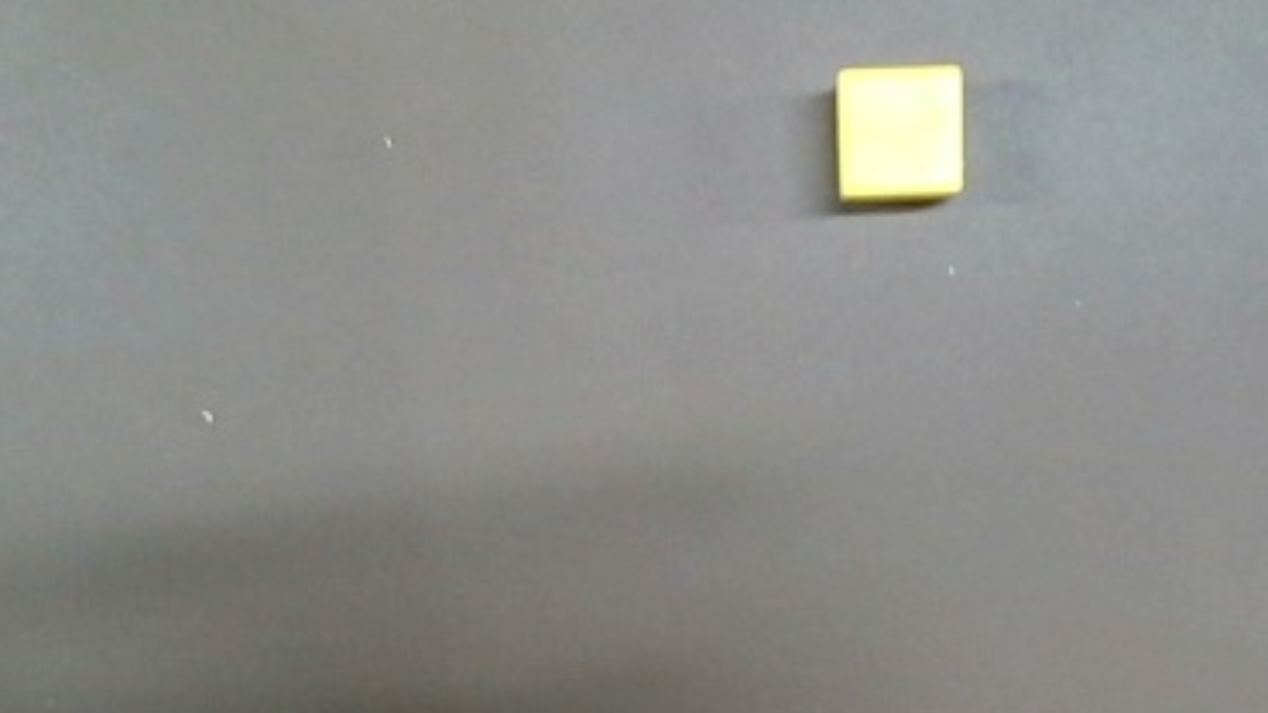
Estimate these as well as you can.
Prompt: the yellow block @ column 896, row 114 how wide
Response: 51mm

Prompt: depth of the yellow block @ column 896, row 114
Response: 542mm

